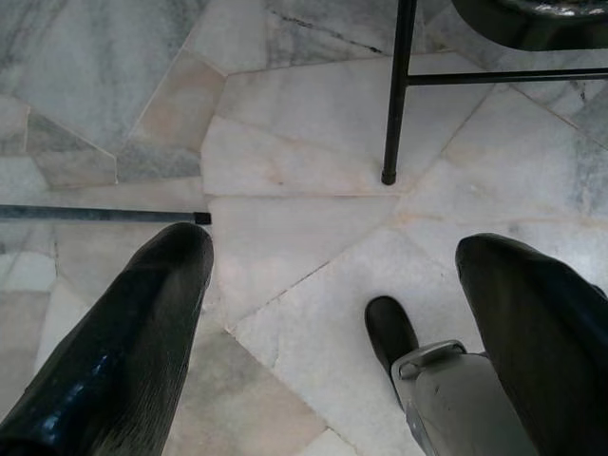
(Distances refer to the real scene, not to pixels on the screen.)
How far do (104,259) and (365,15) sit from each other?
0.66 metres

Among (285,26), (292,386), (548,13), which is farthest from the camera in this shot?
(285,26)

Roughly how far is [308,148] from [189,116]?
23.6 cm

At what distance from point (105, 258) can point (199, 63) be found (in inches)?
16.02

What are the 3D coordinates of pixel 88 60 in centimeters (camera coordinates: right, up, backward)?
(-44.1, 33.8, -76.0)

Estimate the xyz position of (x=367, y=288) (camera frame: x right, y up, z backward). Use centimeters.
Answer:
(9.7, -9.9, -64.0)

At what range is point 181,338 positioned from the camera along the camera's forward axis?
7.8 centimetres

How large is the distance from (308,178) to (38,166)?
0.54 metres

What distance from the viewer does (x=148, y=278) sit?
6.8 cm

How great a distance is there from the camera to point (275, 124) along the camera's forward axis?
69.2 cm

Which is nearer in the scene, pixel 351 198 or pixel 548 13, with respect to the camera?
pixel 548 13

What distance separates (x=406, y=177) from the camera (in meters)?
0.65

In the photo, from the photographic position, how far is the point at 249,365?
2.125ft

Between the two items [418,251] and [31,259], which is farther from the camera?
[31,259]

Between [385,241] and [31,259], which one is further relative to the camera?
[31,259]

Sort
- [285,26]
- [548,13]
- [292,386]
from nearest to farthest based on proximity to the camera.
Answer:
[548,13] < [292,386] < [285,26]

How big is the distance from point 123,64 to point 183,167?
0.25 meters

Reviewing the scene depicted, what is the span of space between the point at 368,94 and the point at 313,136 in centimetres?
12.0

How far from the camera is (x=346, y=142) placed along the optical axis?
2.199 feet

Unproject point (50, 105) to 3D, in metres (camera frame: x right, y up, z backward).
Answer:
(-0.518, 0.247, -0.761)

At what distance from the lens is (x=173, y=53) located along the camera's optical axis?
2.406 feet

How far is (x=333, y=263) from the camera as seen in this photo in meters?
0.65

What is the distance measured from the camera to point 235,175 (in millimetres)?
692
